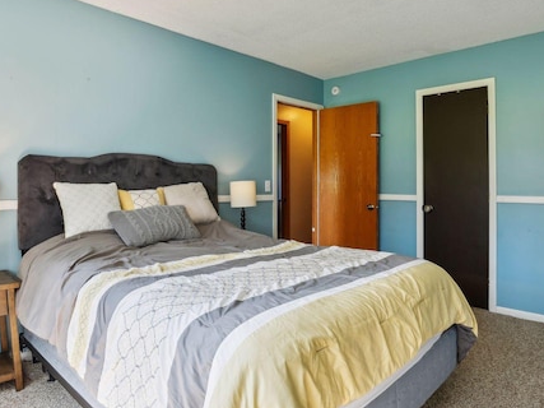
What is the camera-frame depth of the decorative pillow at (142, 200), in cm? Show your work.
Opposite edges: (118, 199), (164, 198)
Physical size across the view ~ 34.1 cm
Apparent size = sqrt((164 - 118)**2 + (199 - 198)**2) = 46 px
Focal length ~ 390 px
Depth = focal length * physical size / apparent size = 390 * 34.1 / 46 = 289.1 cm
